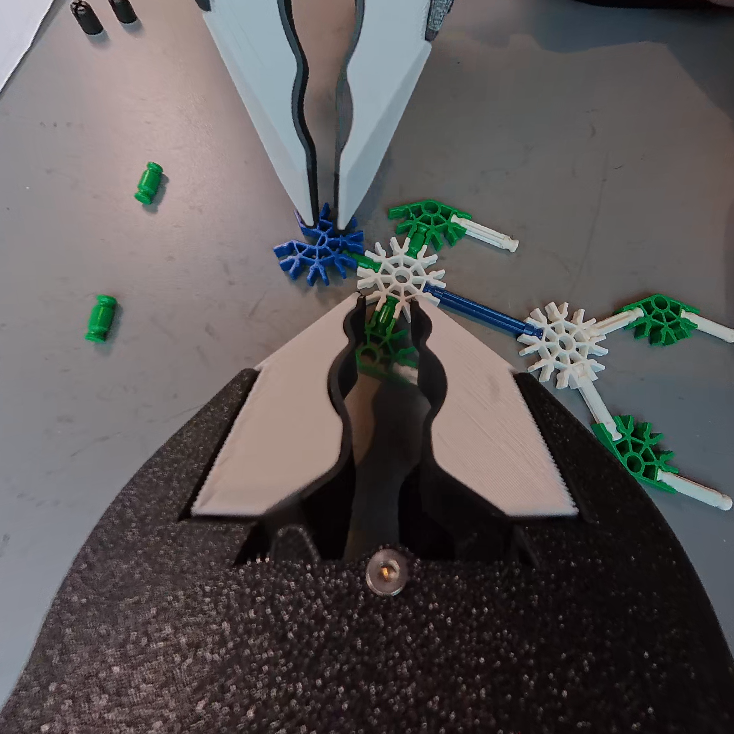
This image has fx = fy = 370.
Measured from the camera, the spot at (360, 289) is 16 cm away.
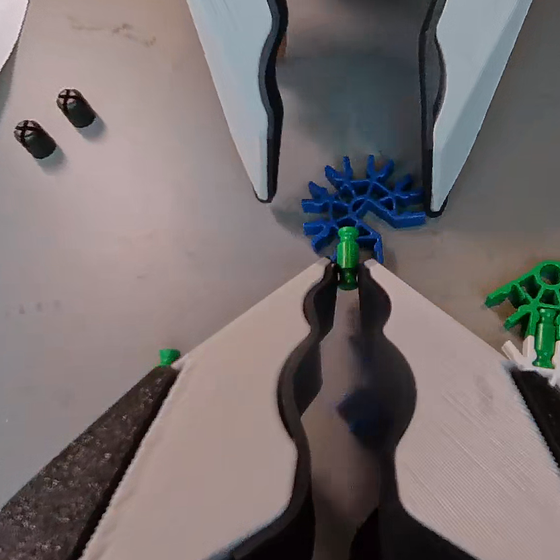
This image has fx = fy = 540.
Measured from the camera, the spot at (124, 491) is 8 cm away.
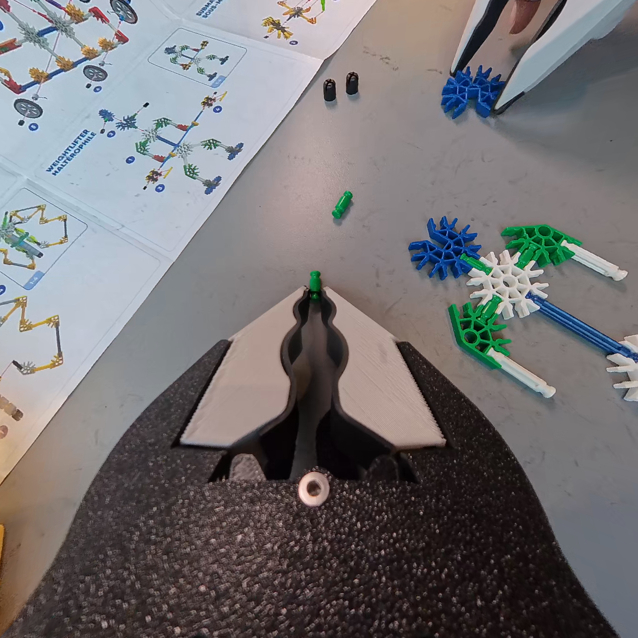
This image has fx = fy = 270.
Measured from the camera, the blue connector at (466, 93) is 18 cm away.
